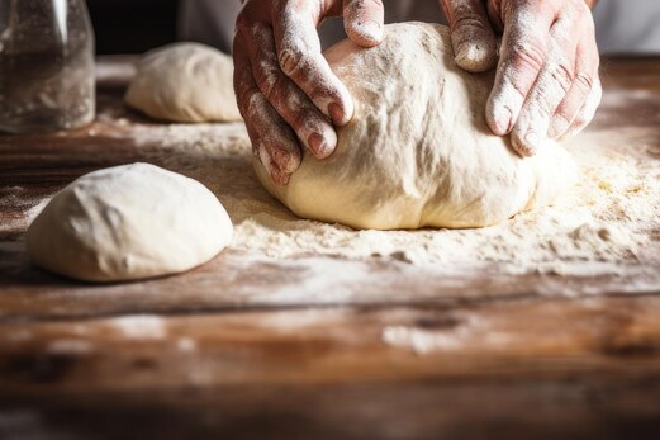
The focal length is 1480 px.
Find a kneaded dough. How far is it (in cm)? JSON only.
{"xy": [418, 143], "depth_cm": 111.5}
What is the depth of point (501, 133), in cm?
111.9
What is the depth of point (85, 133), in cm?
133.9
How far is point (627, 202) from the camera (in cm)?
115.3
